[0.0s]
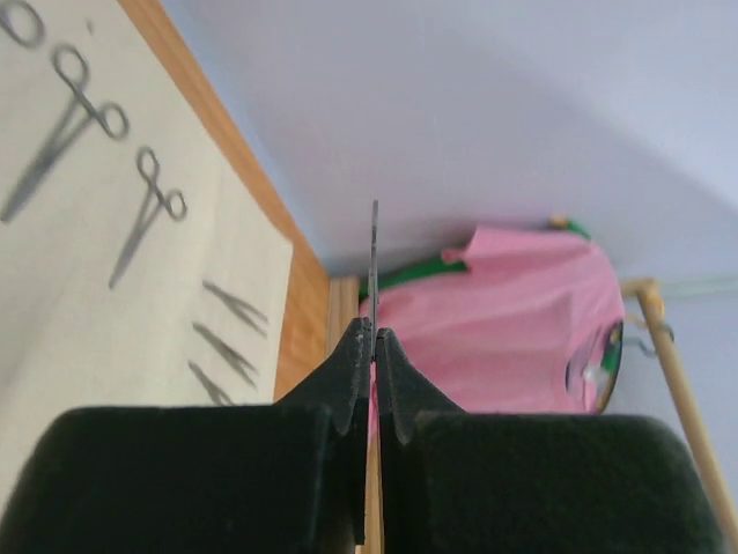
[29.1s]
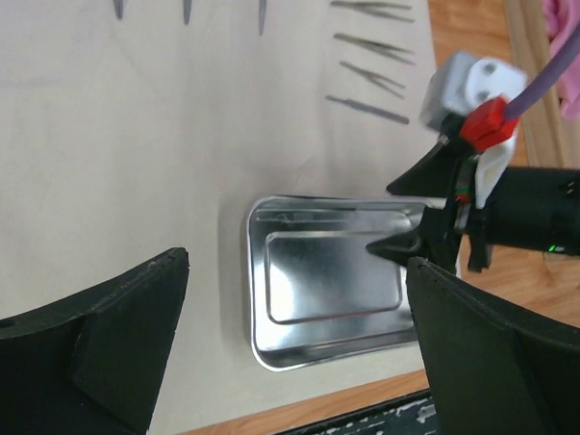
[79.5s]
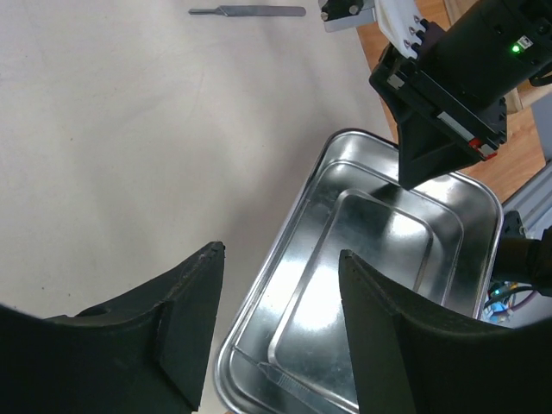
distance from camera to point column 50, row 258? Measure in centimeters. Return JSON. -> {"value_cm": 23.5}
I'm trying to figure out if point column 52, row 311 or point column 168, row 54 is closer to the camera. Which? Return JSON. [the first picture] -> {"value": "point column 52, row 311"}
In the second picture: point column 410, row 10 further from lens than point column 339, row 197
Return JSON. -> {"value": true}
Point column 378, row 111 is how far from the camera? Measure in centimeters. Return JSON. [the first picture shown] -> {"value_cm": 55.3}
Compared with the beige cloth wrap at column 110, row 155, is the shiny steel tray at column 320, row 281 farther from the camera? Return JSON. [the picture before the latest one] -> {"value": true}
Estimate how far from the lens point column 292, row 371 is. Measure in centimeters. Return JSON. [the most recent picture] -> {"value_cm": 25.9}
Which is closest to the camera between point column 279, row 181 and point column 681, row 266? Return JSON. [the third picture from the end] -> {"value": "point column 279, row 181"}
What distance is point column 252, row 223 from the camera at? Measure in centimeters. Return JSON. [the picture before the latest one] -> {"value_cm": 38.3}
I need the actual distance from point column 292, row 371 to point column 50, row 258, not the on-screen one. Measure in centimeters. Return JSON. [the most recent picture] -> {"value_cm": 19.6}
